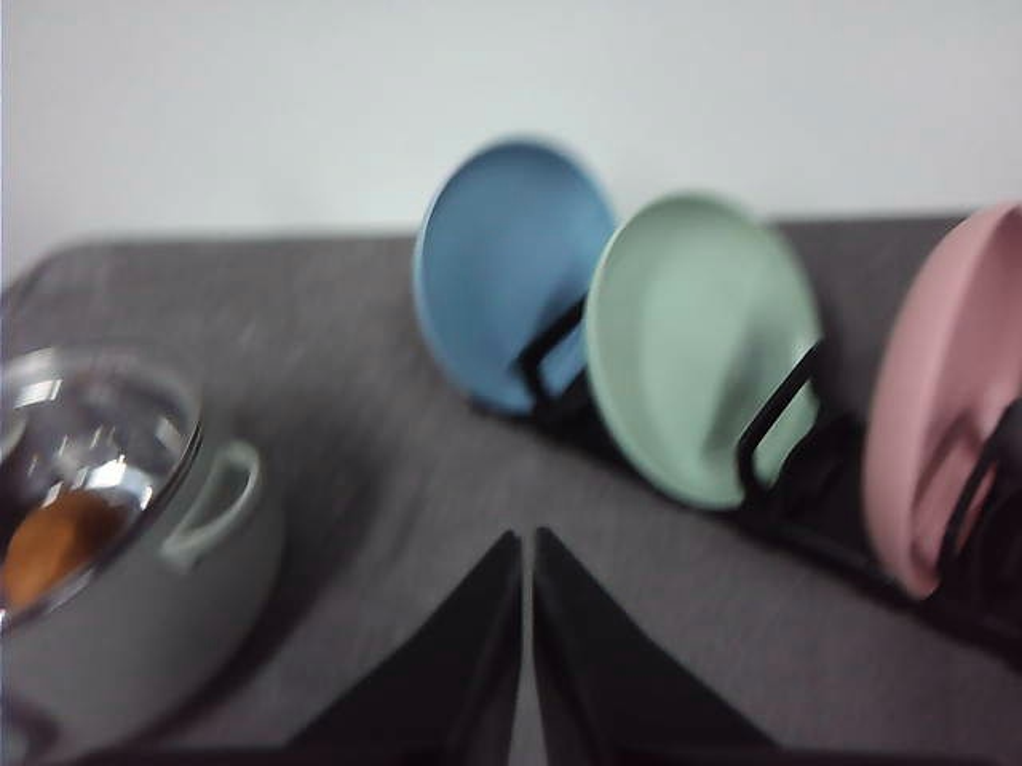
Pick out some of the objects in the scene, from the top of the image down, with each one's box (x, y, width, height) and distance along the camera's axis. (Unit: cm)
1. blue plate: [414, 140, 201, 273], 53.9 cm
2. green plate: [584, 195, 237, 314], 47.4 cm
3. pink plate: [864, 203, 158, 395], 29.8 cm
4. black dish rack: [514, 300, 508, 367], 45.4 cm
5. gray metal pot: [0, 348, 283, 415], 37.0 cm
6. orange food item: [2, 490, 123, 120], 42.2 cm

